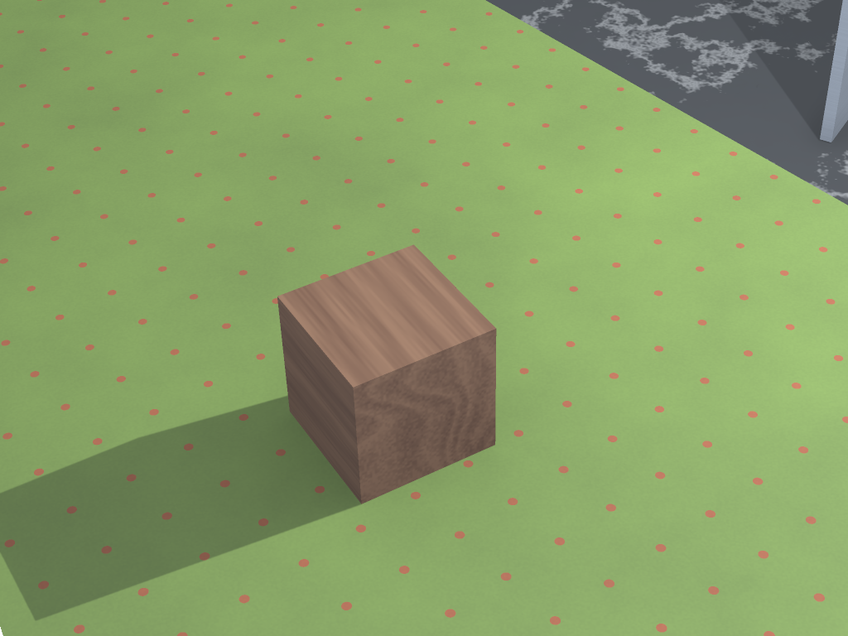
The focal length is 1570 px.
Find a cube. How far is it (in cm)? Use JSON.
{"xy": [389, 371], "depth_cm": 36.0}
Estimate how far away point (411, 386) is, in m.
0.37
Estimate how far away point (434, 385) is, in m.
0.37
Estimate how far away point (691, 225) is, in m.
0.46
